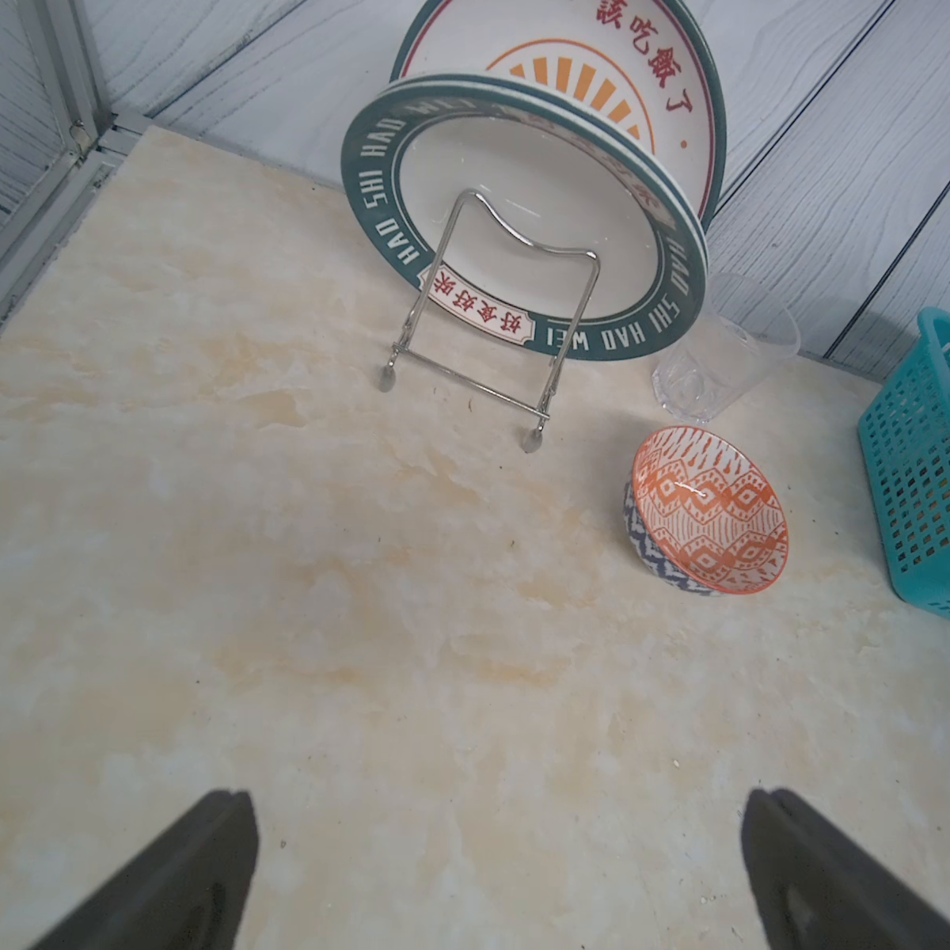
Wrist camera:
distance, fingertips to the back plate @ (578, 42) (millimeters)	331
